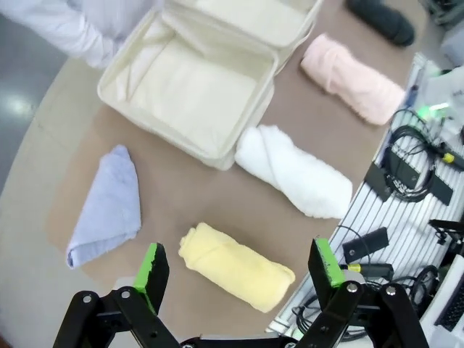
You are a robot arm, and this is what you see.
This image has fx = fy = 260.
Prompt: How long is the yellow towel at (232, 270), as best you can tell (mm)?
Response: I'd put the yellow towel at (232, 270) at 226 mm.

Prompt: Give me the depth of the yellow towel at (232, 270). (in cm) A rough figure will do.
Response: About 47 cm.

